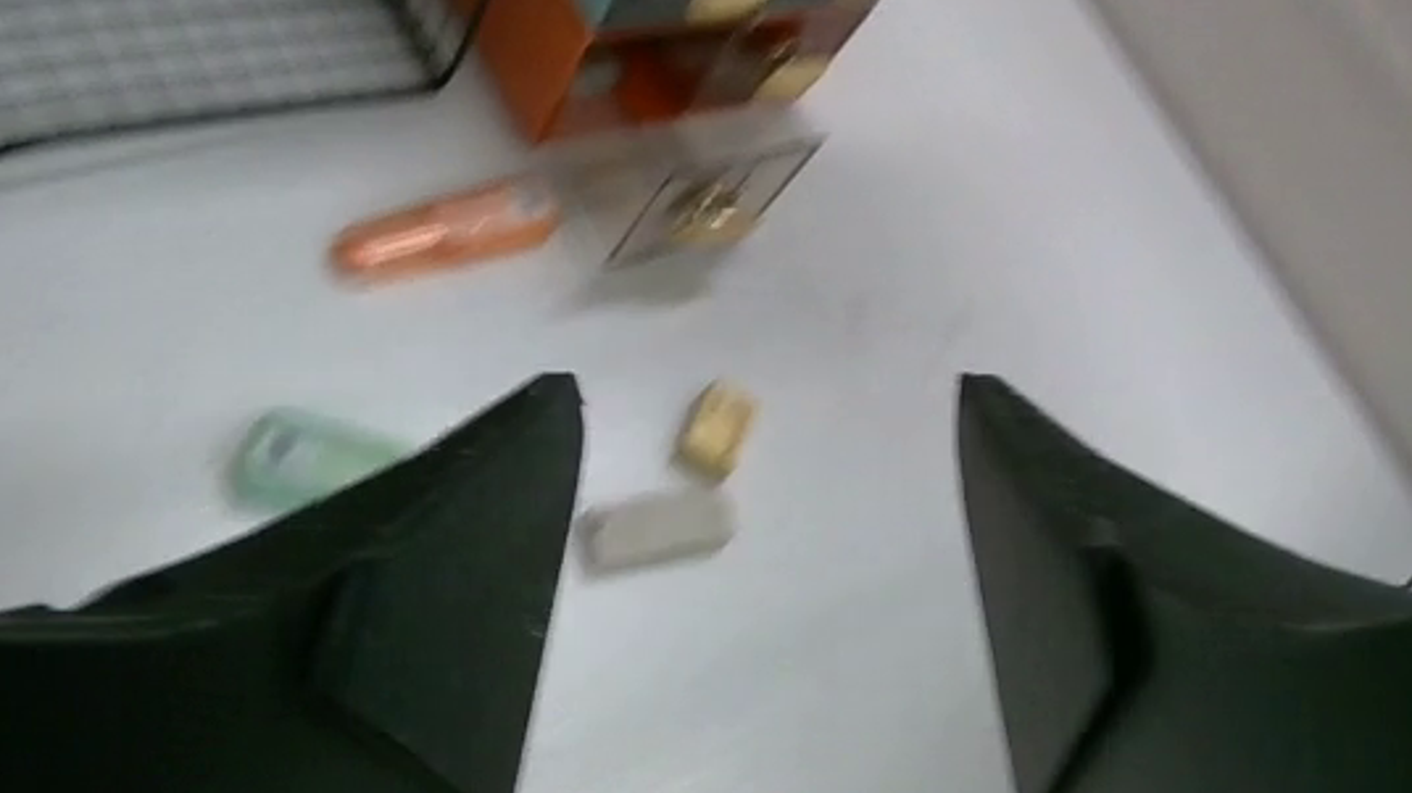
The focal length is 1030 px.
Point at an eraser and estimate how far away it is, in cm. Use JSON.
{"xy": [651, 530], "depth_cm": 36.8}
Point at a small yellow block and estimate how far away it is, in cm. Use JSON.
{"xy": [723, 414], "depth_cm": 40.2}
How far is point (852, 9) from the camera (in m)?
0.475
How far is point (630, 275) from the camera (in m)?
0.429
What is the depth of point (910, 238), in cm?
52.7
